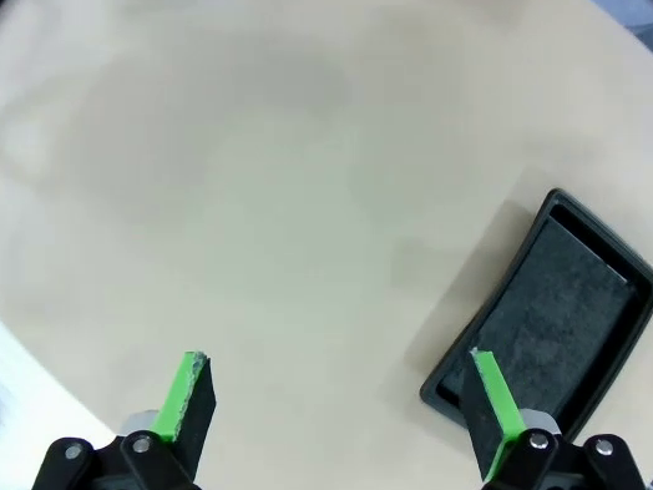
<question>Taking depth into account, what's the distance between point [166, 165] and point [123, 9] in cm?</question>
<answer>16.5</answer>
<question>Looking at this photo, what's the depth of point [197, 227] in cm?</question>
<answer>34.2</answer>
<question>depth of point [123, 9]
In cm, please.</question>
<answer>34.7</answer>
